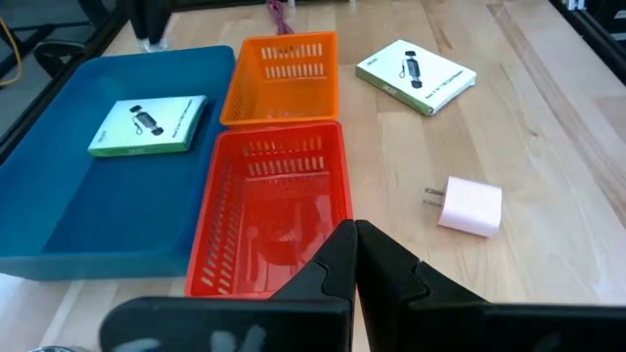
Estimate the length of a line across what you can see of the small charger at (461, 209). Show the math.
True span ≈ 4.2 cm
Edge pixels: (457, 229), (469, 180)
Apparent span = √((469 − 457)² + (229 − 180)²) = 50 px
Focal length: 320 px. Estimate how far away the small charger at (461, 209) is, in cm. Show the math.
Distance from the camera = focal length × true span / apparent span = 320 × 4.2 / 50 = 26.9 cm
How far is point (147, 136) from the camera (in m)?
0.350
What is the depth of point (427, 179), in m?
0.301
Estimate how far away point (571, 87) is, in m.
0.360
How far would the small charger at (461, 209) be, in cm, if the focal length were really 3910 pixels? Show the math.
Distance from the camera = focal length × true span / apparent span = 3910 × 4.2 / 50 = 328.4 cm
